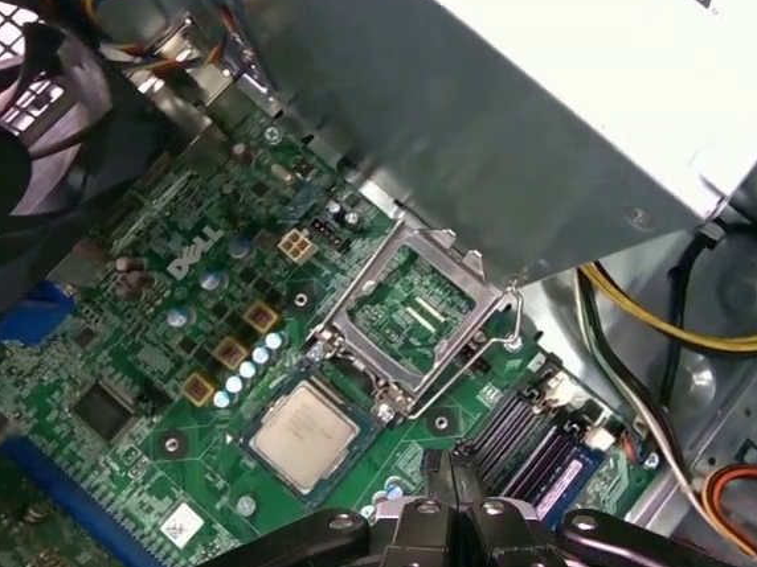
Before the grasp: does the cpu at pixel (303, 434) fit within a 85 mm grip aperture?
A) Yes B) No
A
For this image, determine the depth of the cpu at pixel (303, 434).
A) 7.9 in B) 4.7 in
A
